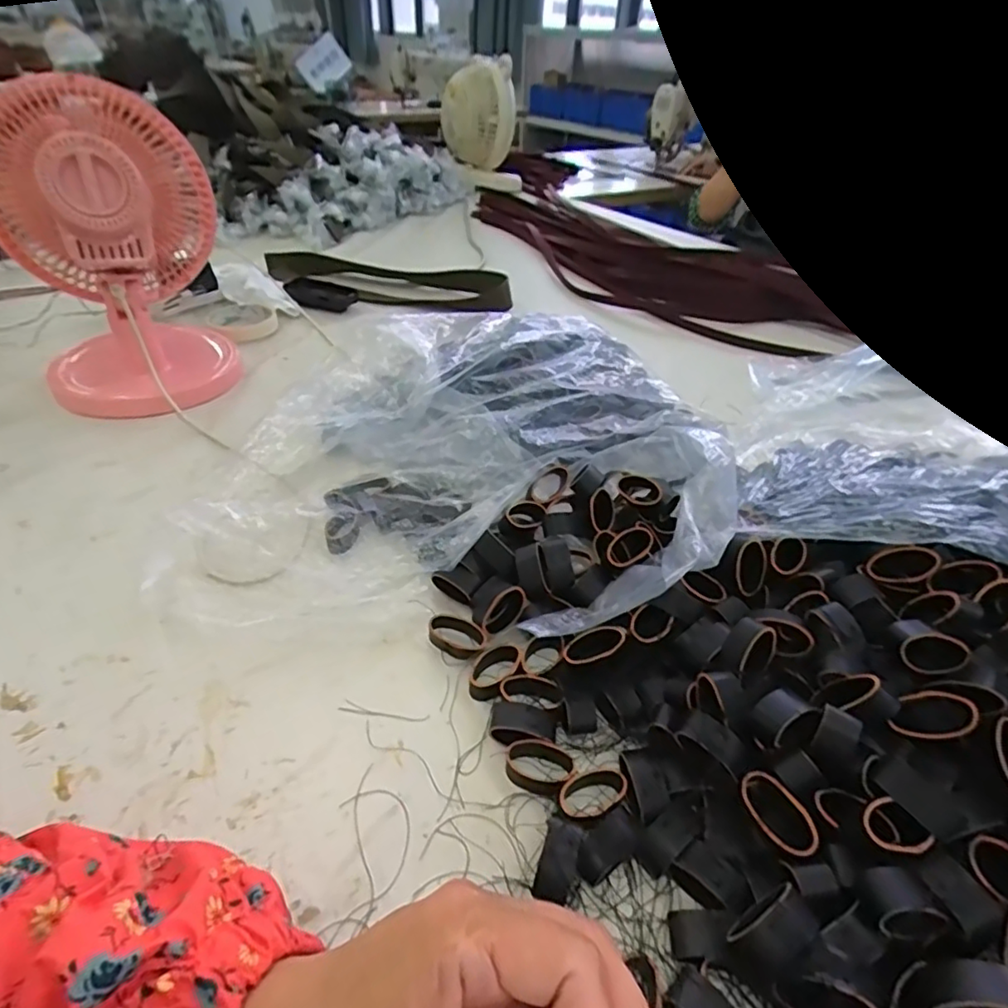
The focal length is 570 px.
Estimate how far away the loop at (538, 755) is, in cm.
32.7
